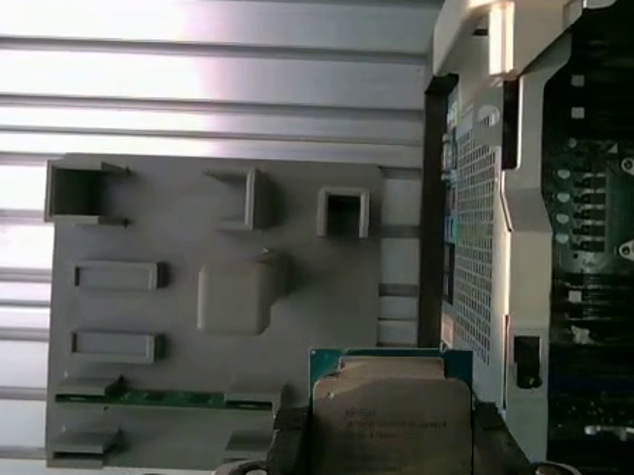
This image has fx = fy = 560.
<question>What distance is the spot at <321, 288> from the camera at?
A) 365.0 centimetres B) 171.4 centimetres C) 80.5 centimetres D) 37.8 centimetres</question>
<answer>D)</answer>
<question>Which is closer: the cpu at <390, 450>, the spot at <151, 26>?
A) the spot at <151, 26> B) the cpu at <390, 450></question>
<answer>B)</answer>
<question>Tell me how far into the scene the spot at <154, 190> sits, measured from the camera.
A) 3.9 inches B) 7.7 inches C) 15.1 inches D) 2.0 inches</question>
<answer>C)</answer>
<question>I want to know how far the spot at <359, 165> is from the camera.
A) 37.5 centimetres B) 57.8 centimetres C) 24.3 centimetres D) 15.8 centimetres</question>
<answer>A)</answer>
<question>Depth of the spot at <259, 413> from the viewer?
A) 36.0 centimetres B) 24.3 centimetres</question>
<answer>A)</answer>
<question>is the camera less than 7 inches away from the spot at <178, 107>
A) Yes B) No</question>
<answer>B)</answer>
